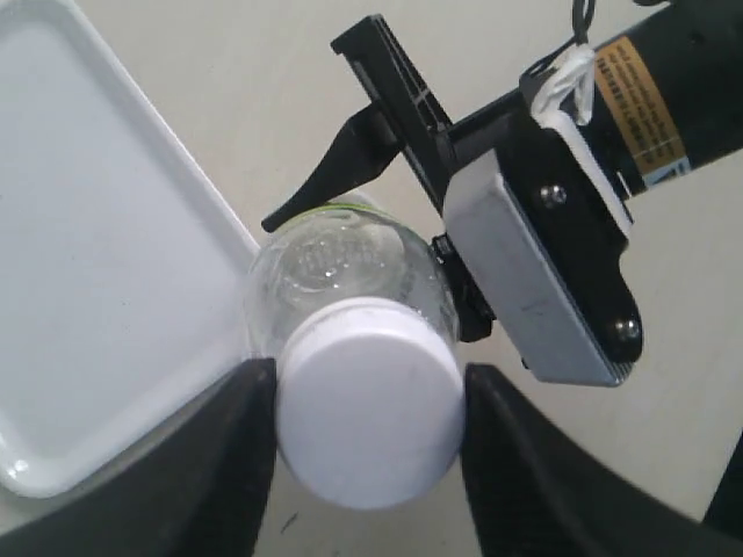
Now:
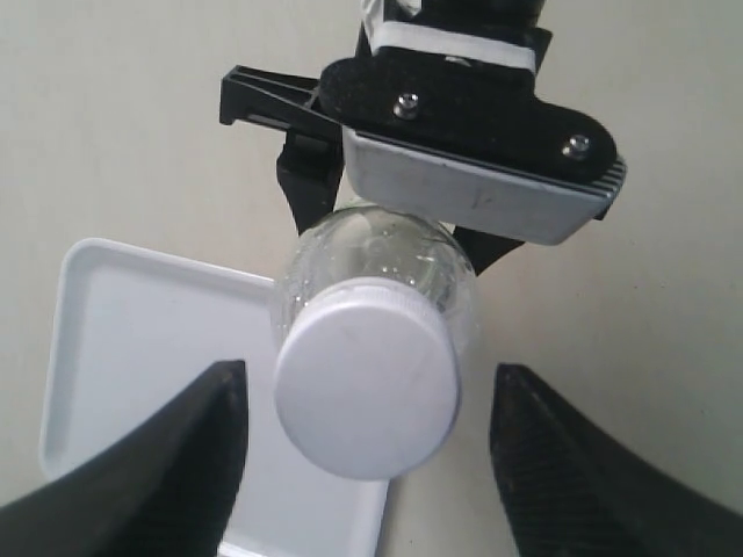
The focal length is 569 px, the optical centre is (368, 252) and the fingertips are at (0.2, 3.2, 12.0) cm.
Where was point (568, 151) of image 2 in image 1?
[620, 327]
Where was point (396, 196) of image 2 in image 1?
[473, 250]
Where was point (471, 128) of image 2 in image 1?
[575, 252]
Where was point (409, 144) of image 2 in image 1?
[531, 226]
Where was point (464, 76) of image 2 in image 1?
[588, 202]
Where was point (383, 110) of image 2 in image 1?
[535, 183]
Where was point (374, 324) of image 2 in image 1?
[417, 364]
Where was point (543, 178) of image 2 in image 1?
[591, 333]
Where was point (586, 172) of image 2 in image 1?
[618, 353]
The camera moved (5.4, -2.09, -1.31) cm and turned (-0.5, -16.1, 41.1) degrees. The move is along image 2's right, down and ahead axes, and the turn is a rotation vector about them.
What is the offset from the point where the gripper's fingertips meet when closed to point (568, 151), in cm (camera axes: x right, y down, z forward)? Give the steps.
In image 1: (620, 327)
Lens distortion: small
Corrected for the turn = (620, 327) rotated by (0.5, 16.1, -41.1) degrees = (813, 54)
Disparity in x = 813 - 568 = 245 px
Pixels from centre = 813 - 368 = 445 px
Depth = (focal length * move right - pixels from centre * move ahead) / disparity = (569 * 5.4 - 445 * (-1.31)) / 245 = (3072.6 - (-582.95)) / 245 = 3655.55 / 245 = 14.9 cm
Right of the camera = (x - centre x) * depth / focal length = (568 - 368) * 14.9 / 569 = 5.2 cm
Down from the camera = (y - centre y) * depth / focal length = (151 - 252) * 14.9 / 569 = -2.6 cm
Offset = (right, down, depth) - fingertips = (5.2, -2.6, 14.9) - (0.2, 3.2, 12.0) = (5.0, -5.8, 2.9) cm
Between the fingers? no
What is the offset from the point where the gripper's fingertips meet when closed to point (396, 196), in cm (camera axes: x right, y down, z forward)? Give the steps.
In image 1: (473, 250)
Lens distortion: small
Corrected for the turn = (473, 250) rotated by (0.5, 16.1, -41.1) degrees = (605, 112)
Disparity in x = 605 - 396 = 209 px
Pixels from centre = 605 - 368 = 237 px
Depth = (focal length * move right - pixels from centre * move ahead) / disparity = (569 * 5.4 - 237 * (-1.31)) / 209 = (3072.6 - (-310.47)) / 209 = 3383.07 / 209 = 16.2 cm
Right of the camera = (x - centre x) * depth / focal length = (396 - 368) * 16.2 / 569 = 0.8 cm
Down from the camera = (y - centre y) * depth / focal length = (196 - 252) * 16.2 / 569 = -1.6 cm
Offset = (right, down, depth) - fingertips = (0.8, -1.6, 16.2) - (0.2, 3.2, 12.0) = (0.6, -4.8, 4.2) cm
Between the fingers? no
